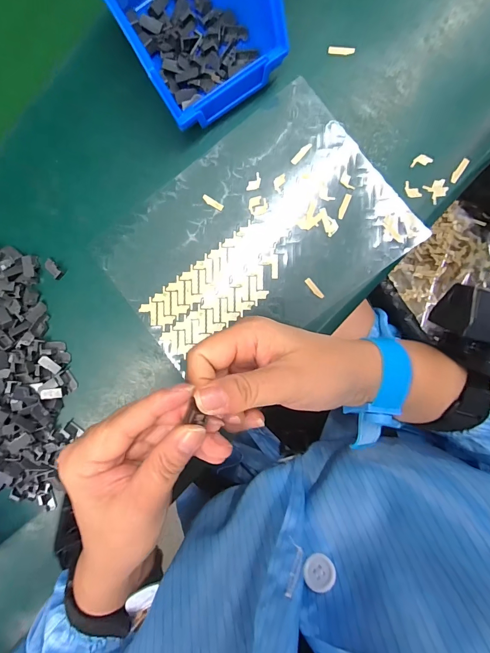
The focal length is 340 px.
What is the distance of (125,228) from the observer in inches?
12.06

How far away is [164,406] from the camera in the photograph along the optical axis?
175 millimetres

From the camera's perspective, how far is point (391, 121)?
0.978ft

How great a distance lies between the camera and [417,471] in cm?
23.6

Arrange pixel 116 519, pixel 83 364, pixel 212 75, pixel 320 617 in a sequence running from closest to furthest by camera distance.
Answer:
pixel 116 519
pixel 320 617
pixel 212 75
pixel 83 364

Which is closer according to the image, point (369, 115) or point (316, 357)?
point (316, 357)

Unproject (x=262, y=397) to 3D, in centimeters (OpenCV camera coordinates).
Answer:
(0.8, 3.7, 18.3)

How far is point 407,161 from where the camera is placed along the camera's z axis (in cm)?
30.1

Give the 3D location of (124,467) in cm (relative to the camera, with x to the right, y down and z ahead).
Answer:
(-6.9, 7.9, 18.8)

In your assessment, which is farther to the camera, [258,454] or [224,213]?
[258,454]

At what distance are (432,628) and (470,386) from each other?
0.126 metres

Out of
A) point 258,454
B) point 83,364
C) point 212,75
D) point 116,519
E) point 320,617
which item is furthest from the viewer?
point 258,454

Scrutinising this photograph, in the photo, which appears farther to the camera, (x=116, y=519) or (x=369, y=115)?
(x=369, y=115)

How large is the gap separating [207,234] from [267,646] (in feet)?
0.913

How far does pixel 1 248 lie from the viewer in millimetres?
308

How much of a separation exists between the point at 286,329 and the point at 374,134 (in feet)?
0.713

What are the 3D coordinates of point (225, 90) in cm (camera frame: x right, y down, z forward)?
(-1.7, -19.5, 26.5)

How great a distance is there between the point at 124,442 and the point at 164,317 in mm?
157

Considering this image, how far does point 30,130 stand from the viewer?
29.4 centimetres

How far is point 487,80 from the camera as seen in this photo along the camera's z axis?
298mm

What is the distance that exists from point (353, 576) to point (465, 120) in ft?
1.174

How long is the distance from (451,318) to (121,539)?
0.744ft

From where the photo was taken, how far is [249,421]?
208 millimetres
